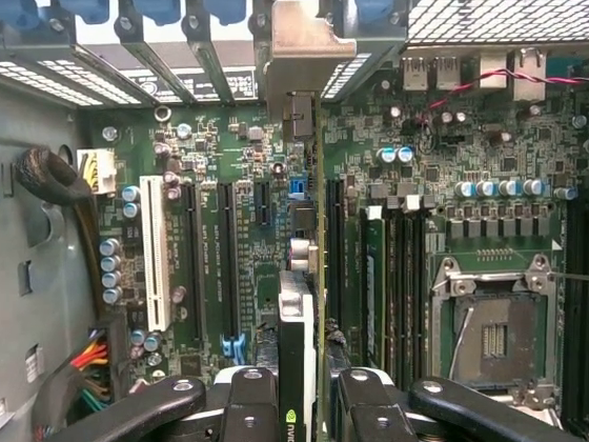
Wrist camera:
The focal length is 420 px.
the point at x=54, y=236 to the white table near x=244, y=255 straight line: Not in view.
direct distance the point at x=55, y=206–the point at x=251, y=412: 15 cm.
